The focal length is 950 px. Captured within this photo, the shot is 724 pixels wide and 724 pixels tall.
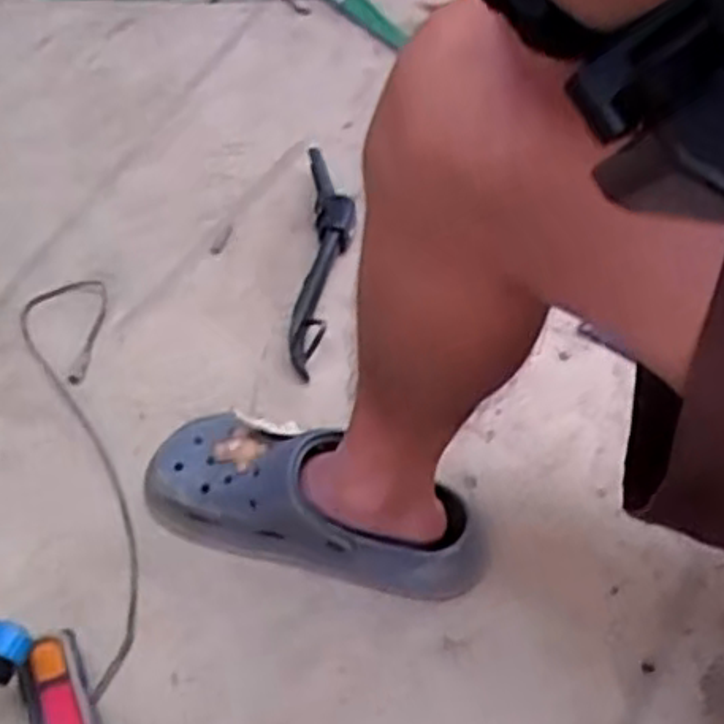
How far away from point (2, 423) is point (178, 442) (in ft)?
0.679

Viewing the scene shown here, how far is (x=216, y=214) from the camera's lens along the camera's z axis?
1.052 m

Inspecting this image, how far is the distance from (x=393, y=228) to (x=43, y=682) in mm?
449

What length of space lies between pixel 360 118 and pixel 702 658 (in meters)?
0.752

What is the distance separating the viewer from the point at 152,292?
964mm

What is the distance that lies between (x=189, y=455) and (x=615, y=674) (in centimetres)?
36.6

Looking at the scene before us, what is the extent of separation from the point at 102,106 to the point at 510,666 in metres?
0.846

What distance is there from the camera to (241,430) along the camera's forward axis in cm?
75.8

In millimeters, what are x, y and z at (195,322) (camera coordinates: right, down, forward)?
(-165, -39, 945)

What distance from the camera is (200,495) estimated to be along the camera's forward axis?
0.750m

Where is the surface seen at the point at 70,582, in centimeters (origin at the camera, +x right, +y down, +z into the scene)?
(-23.6, 17.8, 76.6)

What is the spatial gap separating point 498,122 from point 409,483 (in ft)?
1.090

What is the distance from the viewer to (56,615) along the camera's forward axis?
758 millimetres

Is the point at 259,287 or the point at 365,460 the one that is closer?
the point at 365,460

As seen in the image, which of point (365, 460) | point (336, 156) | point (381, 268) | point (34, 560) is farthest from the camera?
point (336, 156)

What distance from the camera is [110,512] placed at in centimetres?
79.3

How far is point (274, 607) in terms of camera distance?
0.741 meters

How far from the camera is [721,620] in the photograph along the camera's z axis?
0.713 meters

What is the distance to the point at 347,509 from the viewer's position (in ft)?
2.278

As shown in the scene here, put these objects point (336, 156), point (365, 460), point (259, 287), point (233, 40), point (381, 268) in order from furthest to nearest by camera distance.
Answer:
point (233, 40)
point (336, 156)
point (259, 287)
point (365, 460)
point (381, 268)

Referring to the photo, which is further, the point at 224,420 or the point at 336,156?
the point at 336,156

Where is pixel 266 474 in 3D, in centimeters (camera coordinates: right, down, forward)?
(-7.3, 8.7, 73.1)

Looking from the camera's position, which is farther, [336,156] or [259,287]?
[336,156]
